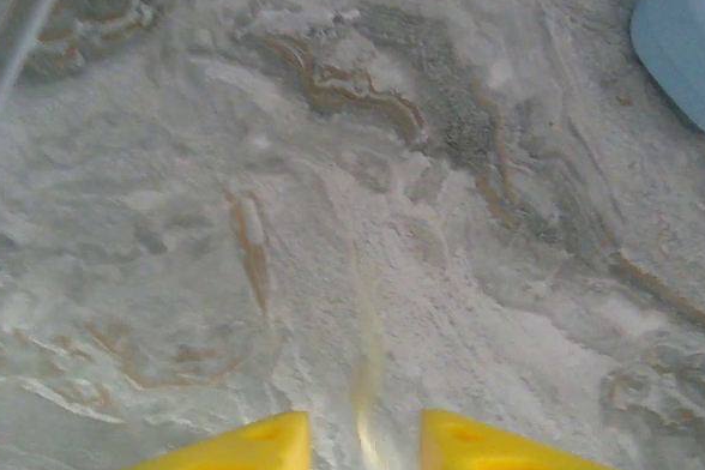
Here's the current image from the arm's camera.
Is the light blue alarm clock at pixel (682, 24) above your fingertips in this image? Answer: Yes.
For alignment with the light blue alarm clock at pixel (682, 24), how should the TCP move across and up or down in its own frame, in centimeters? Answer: The gripper should go 13.3 centimeters to the right and 7.7 centimeters up.
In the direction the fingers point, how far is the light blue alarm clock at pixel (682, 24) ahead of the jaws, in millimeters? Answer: 151 millimeters or so.
